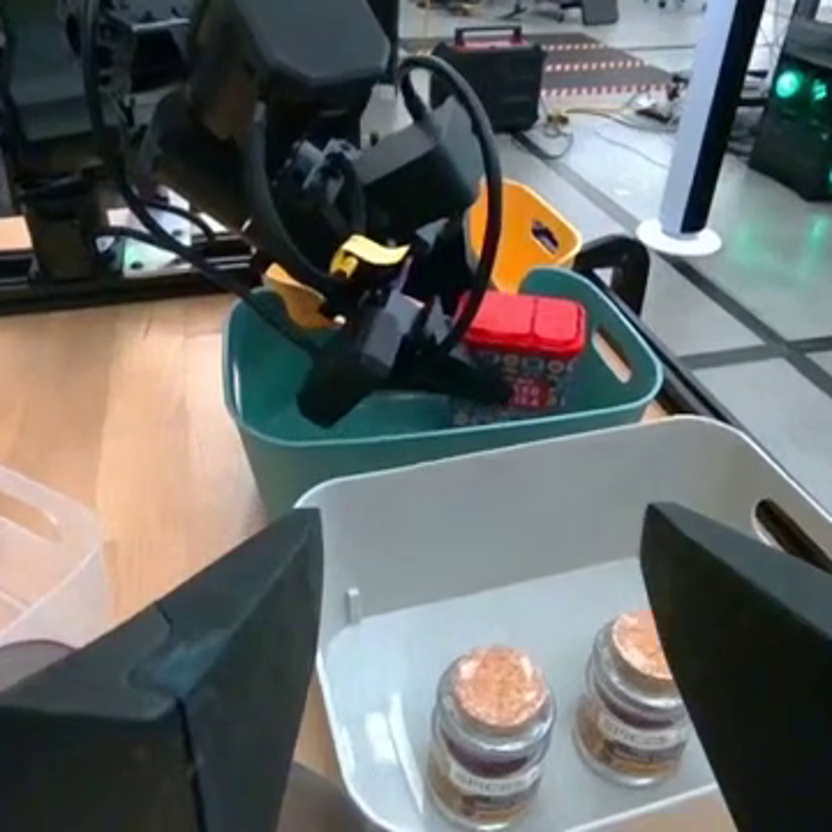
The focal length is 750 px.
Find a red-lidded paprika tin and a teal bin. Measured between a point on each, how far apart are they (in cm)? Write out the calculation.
Red-lidded paprika tin: pixel (525, 336), depth: about 37.5 cm
Teal bin: pixel (377, 442), depth: about 31.8 cm
Gap in the image plane: about 8.8 cm
Depth gap = 37.5 - 31.8 = 5.7 cm
Total distance = sqrt(gap in the image plane^2 + depth gap^2) = sqrt(8.8^2 + 5.7^2) = 10.5 cm
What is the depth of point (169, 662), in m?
0.063
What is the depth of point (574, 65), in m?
3.716
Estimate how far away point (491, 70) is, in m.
3.292
